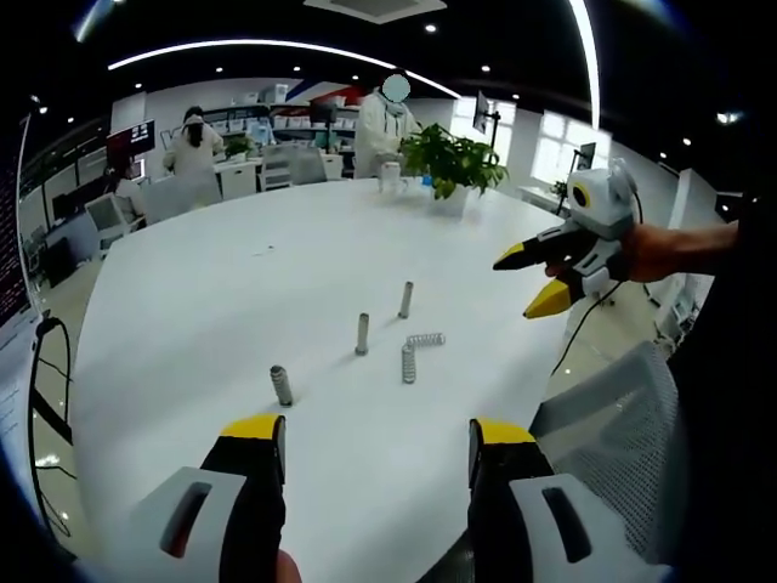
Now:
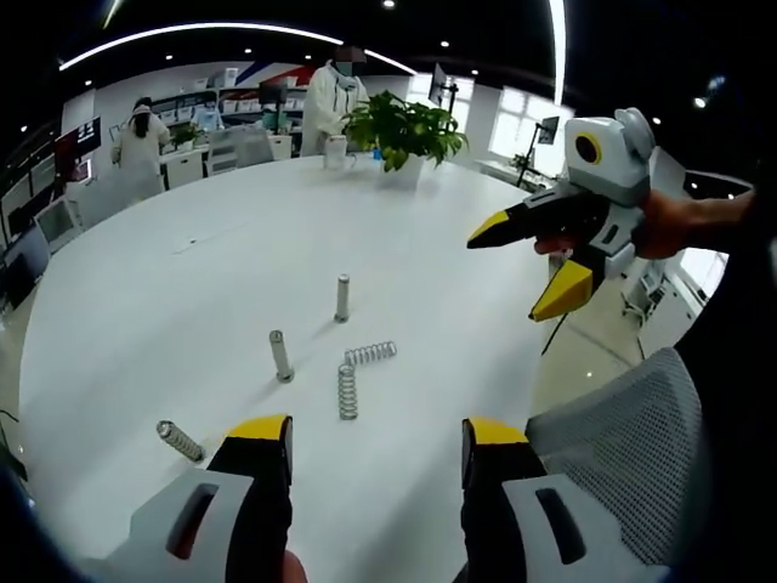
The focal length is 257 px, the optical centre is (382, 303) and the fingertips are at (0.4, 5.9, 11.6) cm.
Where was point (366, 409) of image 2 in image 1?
[420, 381]
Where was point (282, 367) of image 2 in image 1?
[361, 343]
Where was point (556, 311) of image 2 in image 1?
[541, 312]
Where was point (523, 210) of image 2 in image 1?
[536, 243]
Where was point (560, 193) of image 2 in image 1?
[564, 230]
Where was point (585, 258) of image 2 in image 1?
[566, 277]
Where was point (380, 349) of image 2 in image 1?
[433, 338]
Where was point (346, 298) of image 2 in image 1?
[409, 300]
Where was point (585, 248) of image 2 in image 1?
[570, 271]
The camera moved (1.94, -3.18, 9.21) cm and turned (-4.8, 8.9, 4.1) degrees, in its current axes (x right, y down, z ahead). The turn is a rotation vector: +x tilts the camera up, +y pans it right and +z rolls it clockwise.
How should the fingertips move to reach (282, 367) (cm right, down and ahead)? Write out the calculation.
In image 1: (361, 343)
Lens distortion: too large to triangulate
Depth by eye ≈ 20.9 cm
Right of the camera ≈ -8.8 cm
Down from the camera ≈ 5.6 cm
From the fingertips = (right, down, depth) - fingertips = (-8.8, 5.6, 20.9) - (0.4, 5.9, 11.6) = (-9.2, -0.3, 9.3) cm
Between the fingers? no
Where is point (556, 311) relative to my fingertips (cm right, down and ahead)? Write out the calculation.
In image 1: (541, 312)
Lens distortion: too large to triangulate
Depth by eye ≈ 13.3 cm
Right of the camera ≈ 10.8 cm
Down from the camera ≈ 0.5 cm
From the fingertips = (right, down, depth) - fingertips = (10.8, 0.5, 13.3) - (0.4, 5.9, 11.6) = (10.4, -5.4, 1.7) cm
Between the fingers? no
